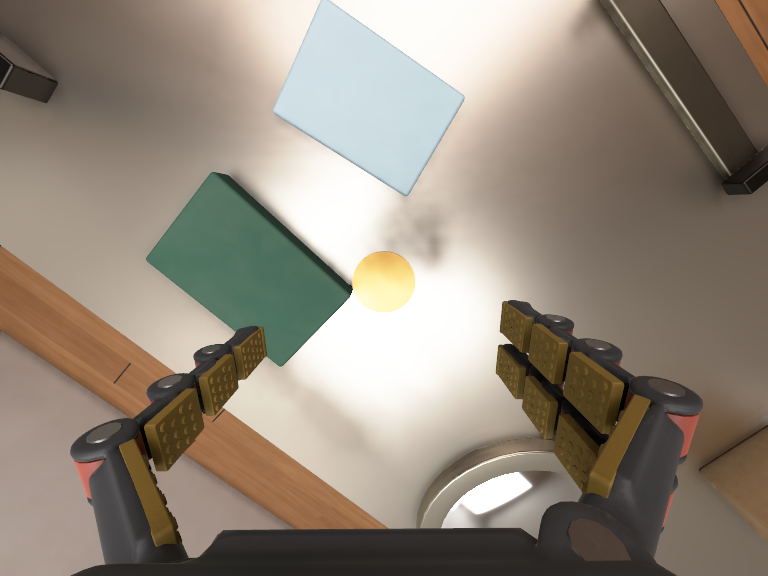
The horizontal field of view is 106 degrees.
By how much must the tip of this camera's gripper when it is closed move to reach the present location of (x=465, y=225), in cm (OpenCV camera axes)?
(7.6, -8.6, 10.0)

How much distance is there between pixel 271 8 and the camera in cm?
22.4

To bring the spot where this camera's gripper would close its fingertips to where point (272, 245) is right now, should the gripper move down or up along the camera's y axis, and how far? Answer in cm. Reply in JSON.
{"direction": "up", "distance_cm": 6.5}

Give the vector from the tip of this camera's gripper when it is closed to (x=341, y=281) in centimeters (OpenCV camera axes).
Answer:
(-3.8, -3.5, 10.1)

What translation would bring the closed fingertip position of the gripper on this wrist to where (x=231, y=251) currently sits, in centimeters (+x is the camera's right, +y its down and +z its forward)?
(-12.8, -6.0, 8.0)

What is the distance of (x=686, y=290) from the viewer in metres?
0.282

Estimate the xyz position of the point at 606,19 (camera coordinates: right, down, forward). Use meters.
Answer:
(0.172, -0.207, 0.225)

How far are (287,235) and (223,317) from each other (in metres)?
0.095

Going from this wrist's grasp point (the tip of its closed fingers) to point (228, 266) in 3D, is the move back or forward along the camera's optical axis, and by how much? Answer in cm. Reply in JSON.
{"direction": "forward", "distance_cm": 8.3}

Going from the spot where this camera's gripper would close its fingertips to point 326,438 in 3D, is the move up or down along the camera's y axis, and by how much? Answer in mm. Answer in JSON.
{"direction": "down", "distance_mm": 140}

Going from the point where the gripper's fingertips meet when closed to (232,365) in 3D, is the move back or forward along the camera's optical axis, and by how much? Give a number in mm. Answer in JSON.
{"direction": "back", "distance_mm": 35}

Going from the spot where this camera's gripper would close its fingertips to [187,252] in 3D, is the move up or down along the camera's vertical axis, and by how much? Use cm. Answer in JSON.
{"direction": "up", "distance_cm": 5.9}

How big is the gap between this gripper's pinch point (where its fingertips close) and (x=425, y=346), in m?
0.142

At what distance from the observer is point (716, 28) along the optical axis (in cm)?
22.7

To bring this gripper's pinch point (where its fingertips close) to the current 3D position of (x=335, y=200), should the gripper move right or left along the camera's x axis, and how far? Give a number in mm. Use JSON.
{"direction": "left", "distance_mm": 42}

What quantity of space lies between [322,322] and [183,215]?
0.144 m

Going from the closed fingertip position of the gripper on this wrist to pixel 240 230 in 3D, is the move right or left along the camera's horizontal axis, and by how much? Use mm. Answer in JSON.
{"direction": "left", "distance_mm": 118}

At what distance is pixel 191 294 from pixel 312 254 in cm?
11.1

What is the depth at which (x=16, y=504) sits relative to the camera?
882 mm

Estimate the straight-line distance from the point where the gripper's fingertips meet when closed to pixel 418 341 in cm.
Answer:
13.7
